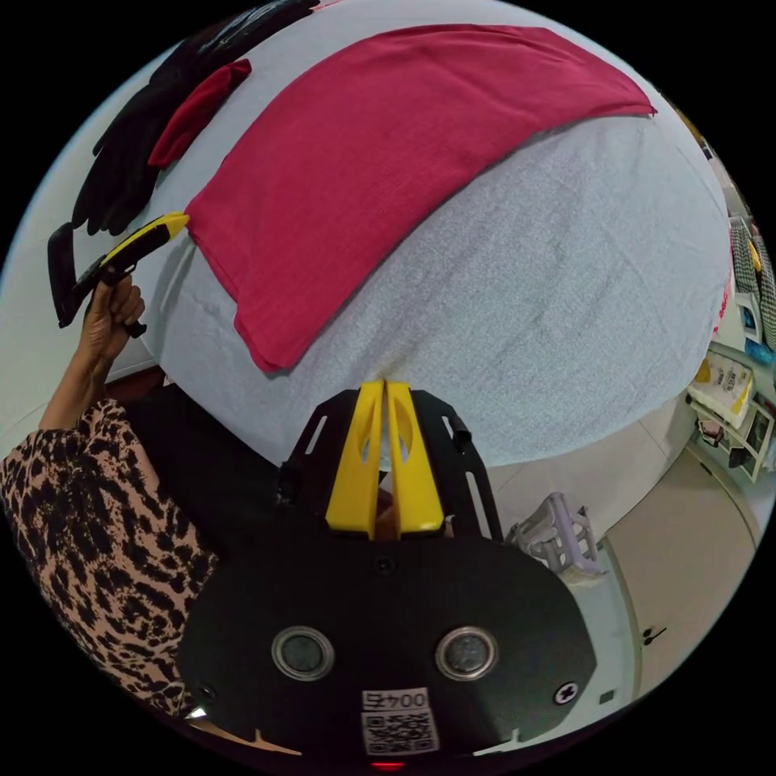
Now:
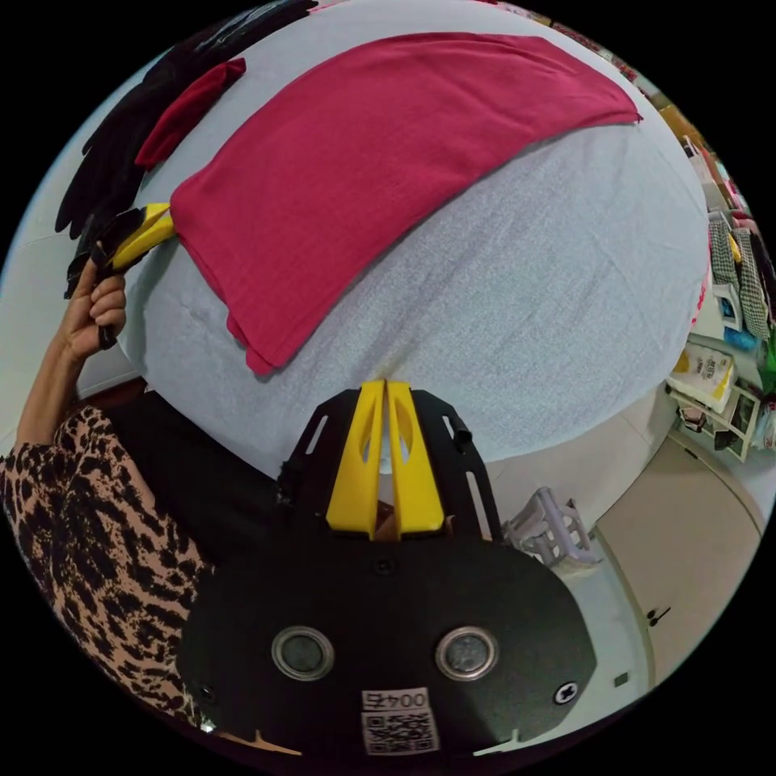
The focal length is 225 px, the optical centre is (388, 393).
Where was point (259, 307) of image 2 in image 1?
[264, 305]
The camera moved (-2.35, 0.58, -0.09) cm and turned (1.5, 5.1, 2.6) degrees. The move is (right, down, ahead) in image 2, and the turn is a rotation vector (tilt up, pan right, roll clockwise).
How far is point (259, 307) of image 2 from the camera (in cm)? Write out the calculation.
Same point in image 1: (264, 305)
Lens distortion: too large to triangulate
Estimated depth ~ 21.1 cm
